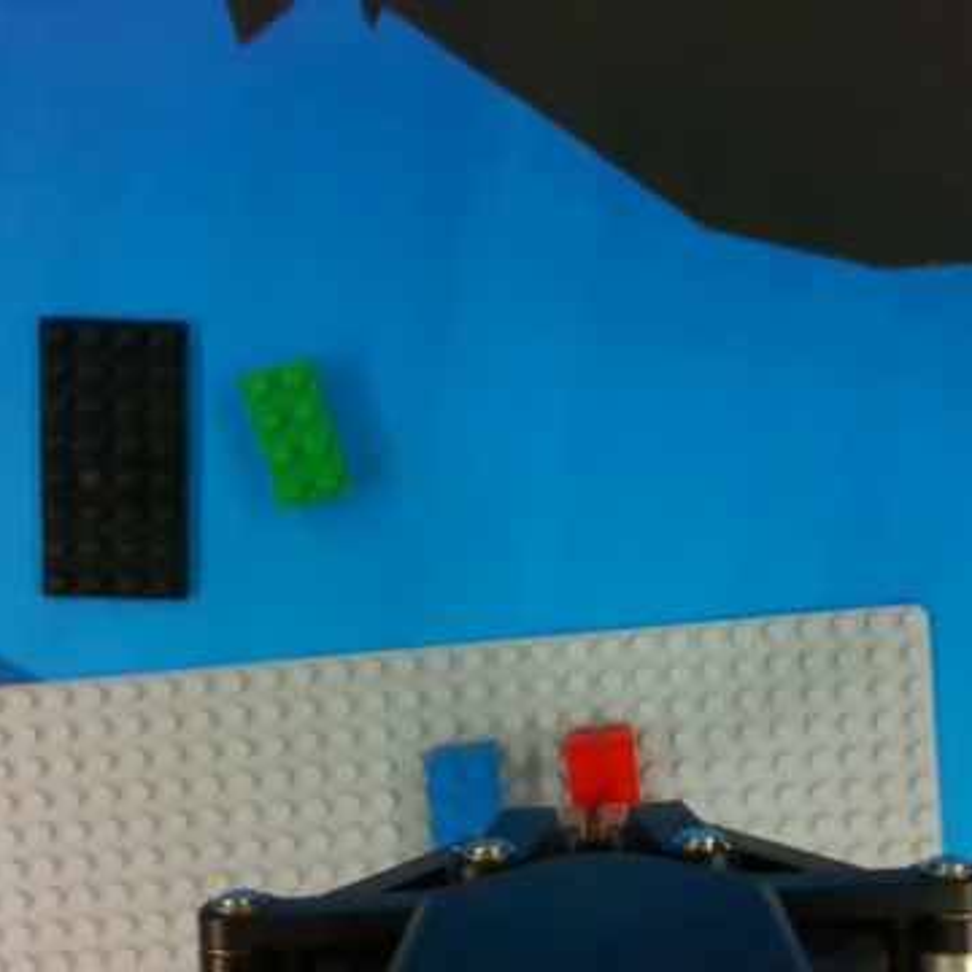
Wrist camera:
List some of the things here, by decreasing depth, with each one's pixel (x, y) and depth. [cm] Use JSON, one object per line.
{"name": "blue toy brick", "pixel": [463, 781], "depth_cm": 28.2}
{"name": "black toy brick", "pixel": [112, 392], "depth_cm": 27.8}
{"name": "green toy brick", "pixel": [298, 438], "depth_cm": 27.5}

